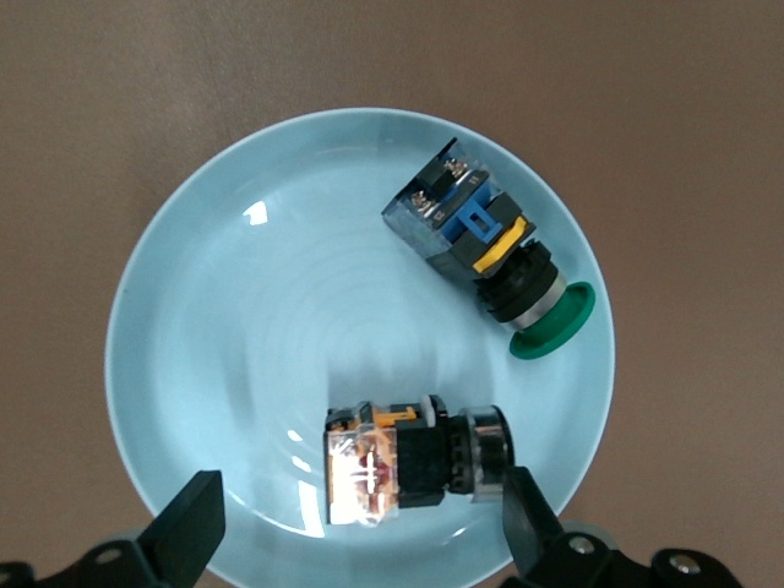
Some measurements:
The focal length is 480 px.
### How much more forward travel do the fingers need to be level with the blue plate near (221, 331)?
1.9 centimeters

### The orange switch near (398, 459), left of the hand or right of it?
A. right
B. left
A. right

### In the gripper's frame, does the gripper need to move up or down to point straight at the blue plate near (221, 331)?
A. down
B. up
B. up

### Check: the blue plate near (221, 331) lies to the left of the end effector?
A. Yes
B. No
A. Yes

